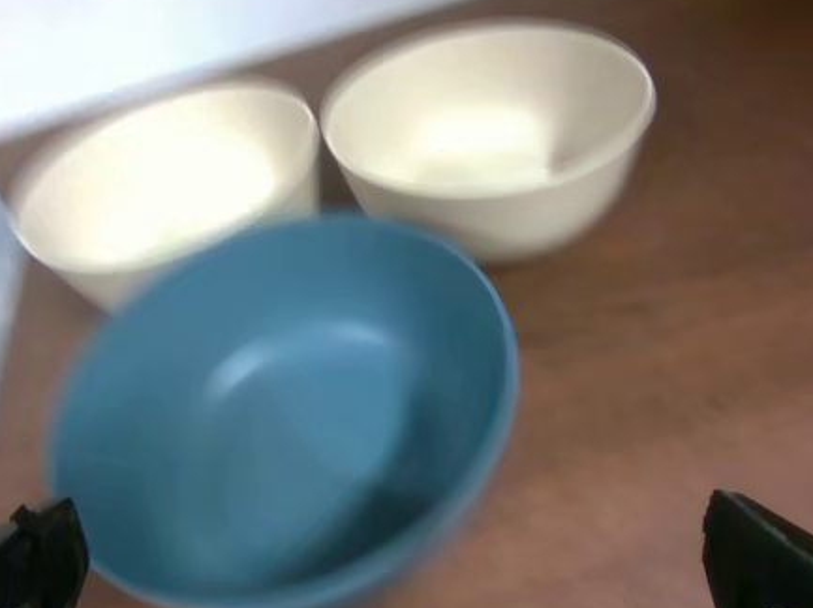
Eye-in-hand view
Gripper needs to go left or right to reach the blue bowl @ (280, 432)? left
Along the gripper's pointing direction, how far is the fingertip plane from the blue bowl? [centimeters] 15.5
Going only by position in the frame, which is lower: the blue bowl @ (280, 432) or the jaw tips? the jaw tips
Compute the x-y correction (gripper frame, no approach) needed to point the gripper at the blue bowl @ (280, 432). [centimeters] left: 4.5 and down: 9.4
